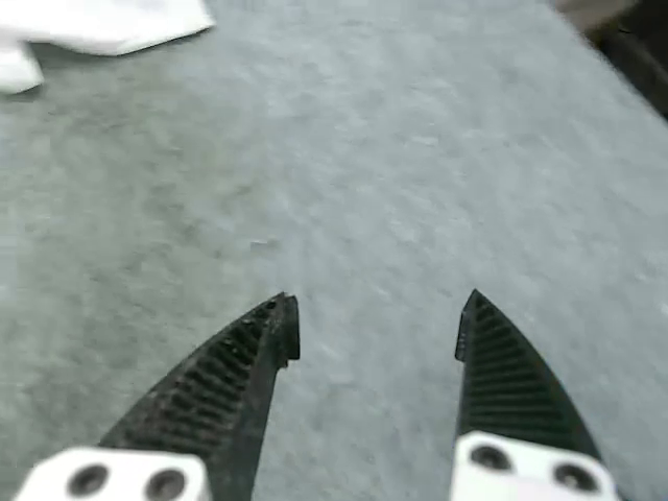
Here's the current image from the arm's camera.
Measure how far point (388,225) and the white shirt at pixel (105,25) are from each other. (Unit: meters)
Roughly 0.216 m.
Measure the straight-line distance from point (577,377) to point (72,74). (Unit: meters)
Roughly 0.356 m.
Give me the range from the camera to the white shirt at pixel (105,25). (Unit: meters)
Roughly 0.296 m.
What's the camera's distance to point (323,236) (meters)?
Roughly 0.284 m.
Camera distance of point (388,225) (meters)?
Roughly 0.292 m.
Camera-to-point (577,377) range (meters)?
Roughly 0.294 m.
